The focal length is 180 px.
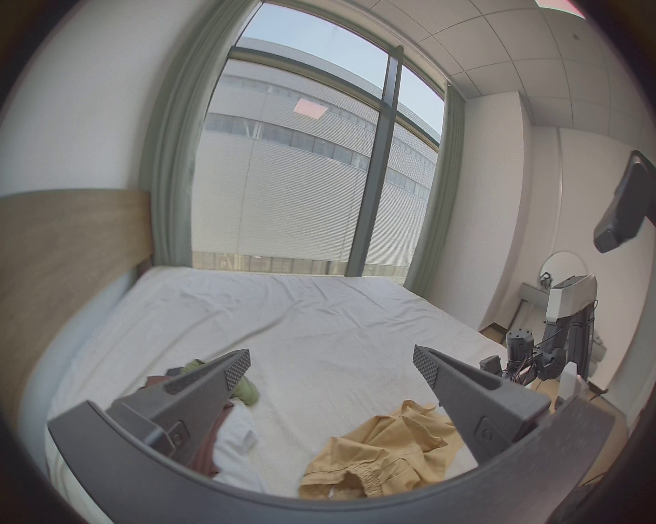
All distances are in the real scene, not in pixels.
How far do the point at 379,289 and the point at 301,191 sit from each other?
969 mm

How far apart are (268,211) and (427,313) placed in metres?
1.337

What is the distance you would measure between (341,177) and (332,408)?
1.491 meters

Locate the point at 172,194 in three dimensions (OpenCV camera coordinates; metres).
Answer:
(-0.890, -0.389, 0.766)

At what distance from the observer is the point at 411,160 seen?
157.8cm

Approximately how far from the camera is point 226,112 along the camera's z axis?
2.860 ft

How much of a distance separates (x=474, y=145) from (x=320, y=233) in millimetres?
2179

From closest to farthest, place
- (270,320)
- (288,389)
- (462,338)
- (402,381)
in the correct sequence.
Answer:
(288,389) < (402,381) < (270,320) < (462,338)

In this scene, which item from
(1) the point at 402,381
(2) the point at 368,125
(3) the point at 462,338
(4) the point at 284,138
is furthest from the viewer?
(2) the point at 368,125

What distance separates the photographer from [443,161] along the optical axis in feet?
5.117

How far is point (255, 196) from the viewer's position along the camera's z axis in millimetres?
1143

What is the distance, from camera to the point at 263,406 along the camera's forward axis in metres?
0.357

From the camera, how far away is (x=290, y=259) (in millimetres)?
1382

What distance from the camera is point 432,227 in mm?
1722

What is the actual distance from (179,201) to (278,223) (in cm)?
68.5

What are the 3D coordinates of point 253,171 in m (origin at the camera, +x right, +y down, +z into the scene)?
(-0.513, -0.625, 1.085)

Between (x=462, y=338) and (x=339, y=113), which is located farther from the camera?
(x=339, y=113)

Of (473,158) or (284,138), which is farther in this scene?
(473,158)

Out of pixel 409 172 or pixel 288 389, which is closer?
pixel 288 389

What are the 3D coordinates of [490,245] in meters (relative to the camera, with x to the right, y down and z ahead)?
(1.700, -0.176, 1.440)

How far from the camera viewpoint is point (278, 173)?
1164 mm

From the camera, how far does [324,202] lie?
1391 mm

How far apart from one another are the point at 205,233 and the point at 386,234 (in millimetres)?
1543
